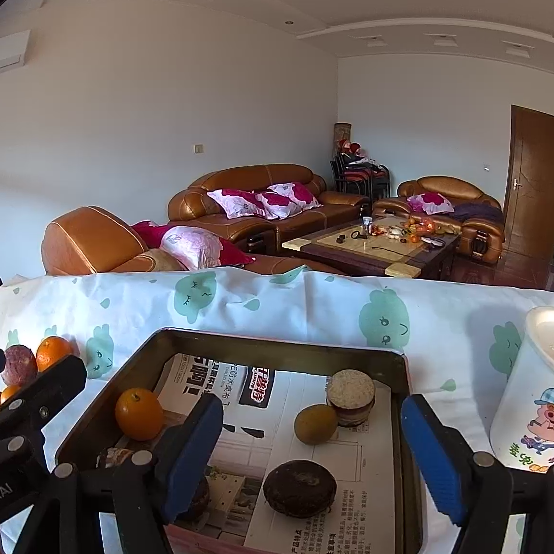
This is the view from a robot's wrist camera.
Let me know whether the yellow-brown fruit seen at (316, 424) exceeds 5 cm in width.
No.
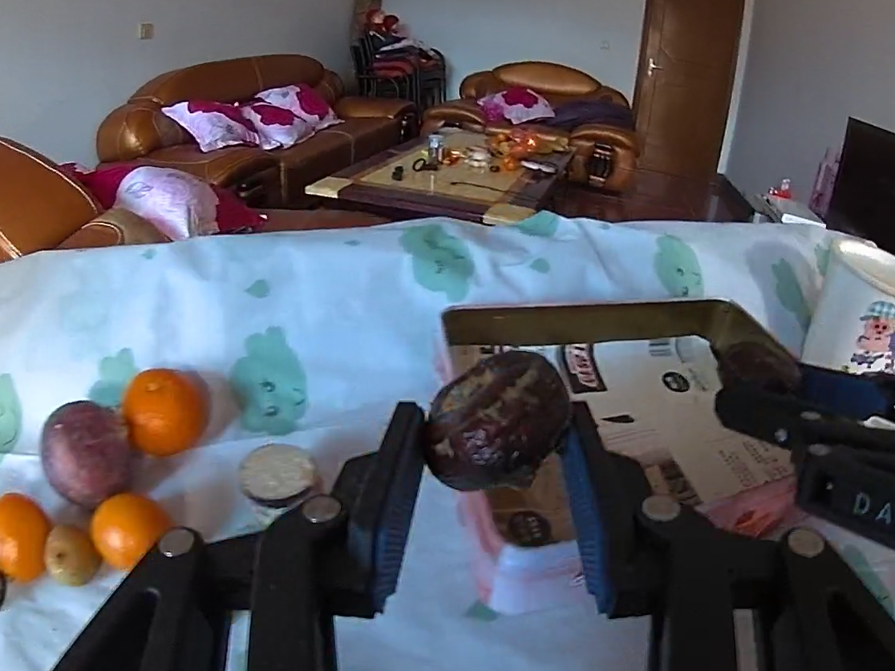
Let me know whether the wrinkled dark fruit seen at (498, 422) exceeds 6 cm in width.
No.
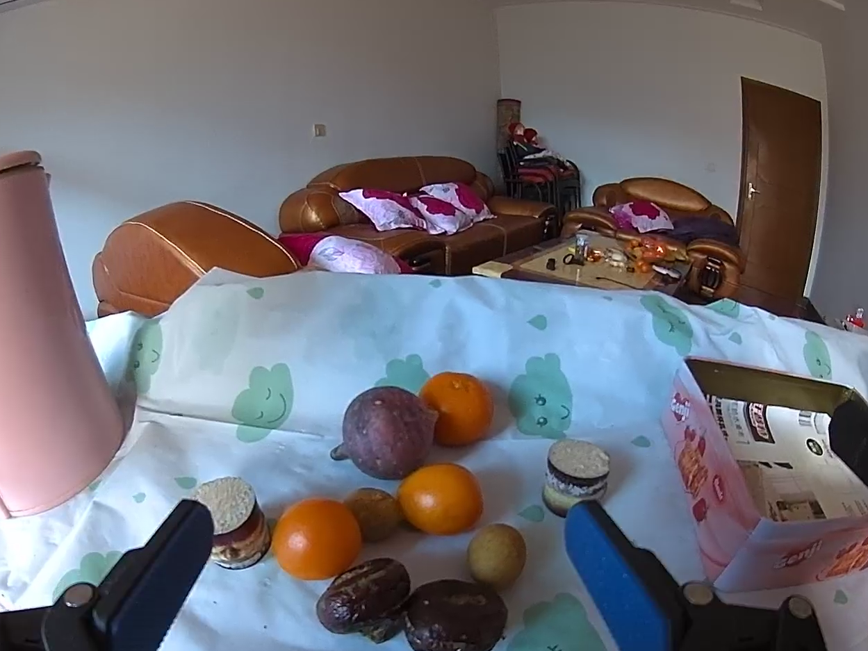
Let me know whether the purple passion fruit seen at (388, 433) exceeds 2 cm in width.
Yes.
